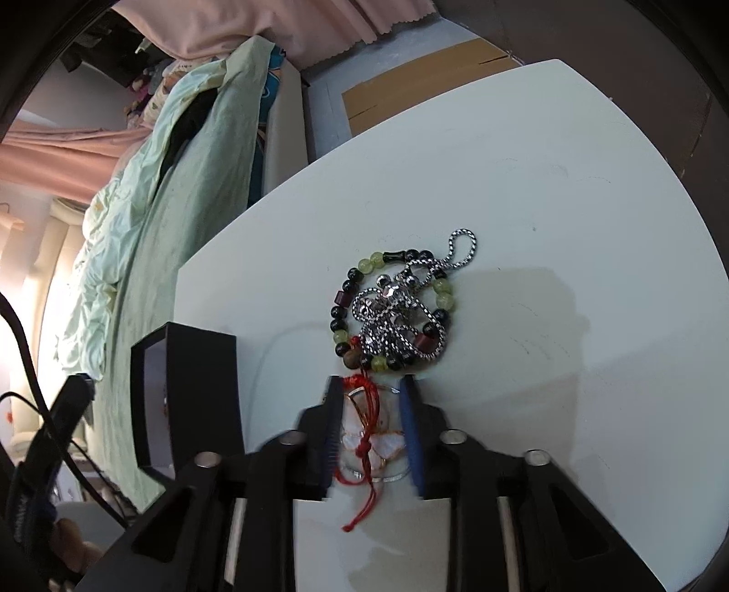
Query: How far back from the lens is the point at 421,503?
Result: Looks like 110 millimetres.
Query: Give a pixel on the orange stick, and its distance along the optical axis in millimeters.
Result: I can't tell, because I don't see any orange stick.
